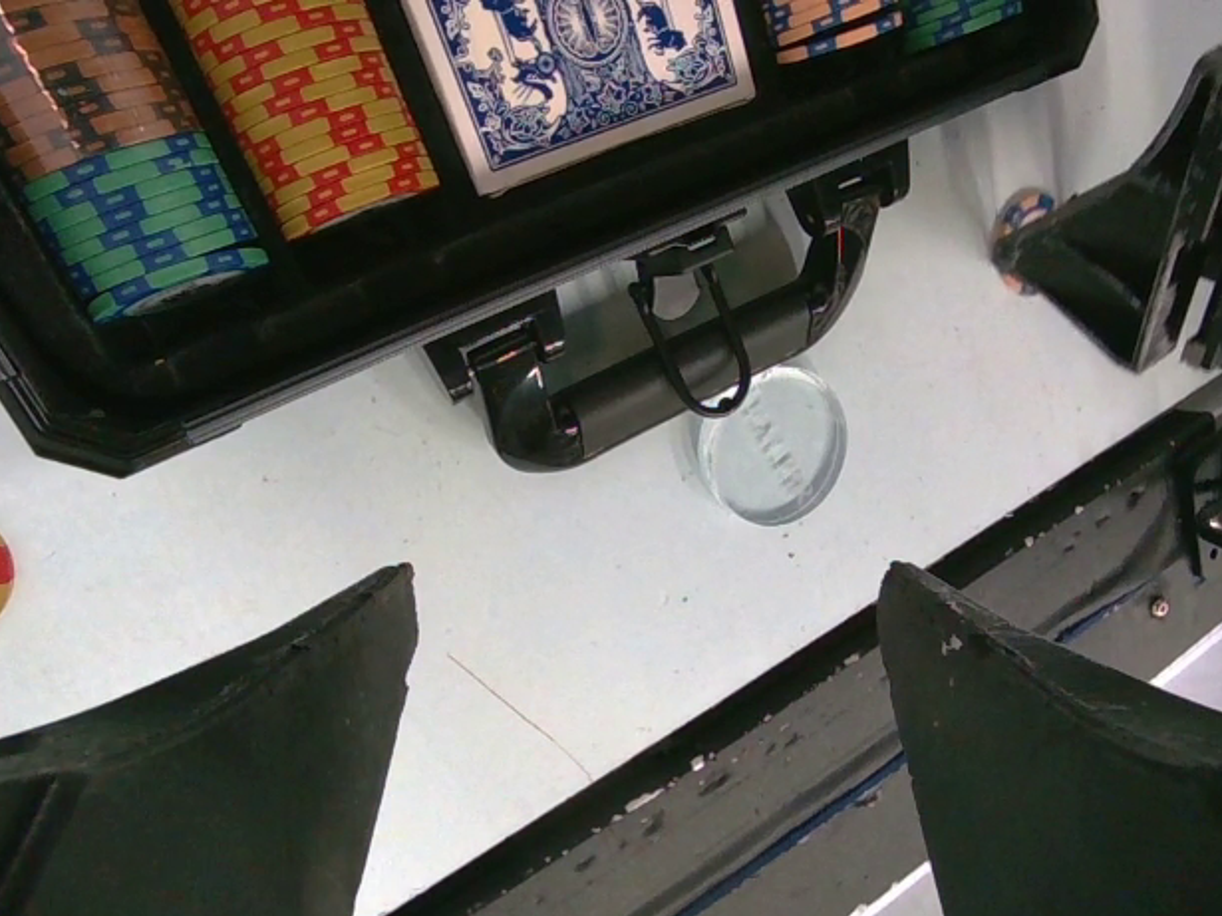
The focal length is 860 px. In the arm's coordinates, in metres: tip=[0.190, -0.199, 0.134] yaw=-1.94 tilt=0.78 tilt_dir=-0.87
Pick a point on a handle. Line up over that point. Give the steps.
Handle: pixel (561, 428)
Going straight down, the gripper lands at: (466, 464)
Gap right in the image ~ 0.023 m
Gap up in the image ~ 0.012 m
Image right, in the arm's axes = (cos(yaw), sin(yaw)) = (cos(-1.94), sin(-1.94)) = (-0.361, -0.933)
Image up, in the arm's axes = (-sin(yaw), cos(yaw)) = (0.933, -0.361)
Move = gap right * image right + gap up * image up = 0.023 * (-0.361, -0.933) + 0.012 * (0.933, -0.361) = (0.003, -0.026) m
Target = tip + move = (0.190, -0.199) + (0.003, -0.026) = (0.193, -0.225) m
Distance to move = sqrt(0.003**2 + (-0.026)**2) = 0.026 m
Lined up before the move (within 0.02 m)? 0.026 >= 0.02, so no
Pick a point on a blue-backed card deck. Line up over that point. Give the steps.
Blue-backed card deck: pixel (567, 74)
Going straight down, the gripper lands at: (466, 464)
Gap right in the image ~ 0.025 m
Gap up in the image ~ 0.107 m
Image right, in the arm's axes = (cos(yaw), sin(yaw)) = (cos(-1.94), sin(-1.94)) = (-0.361, -0.933)
Image up, in the arm's axes = (-sin(yaw), cos(yaw)) = (0.933, -0.361)
Move = gap right * image right + gap up * image up = 0.025 * (-0.361, -0.933) + 0.107 * (0.933, -0.361) = (0.091, -0.062) m
Target = tip + move = (0.190, -0.199) + (0.091, -0.062) = (0.281, -0.261) m
Distance to move = sqrt(0.091**2 + (-0.062)**2) = 0.110 m
Lined up before the move (within 0.02 m)? 0.110 >= 0.02, so no
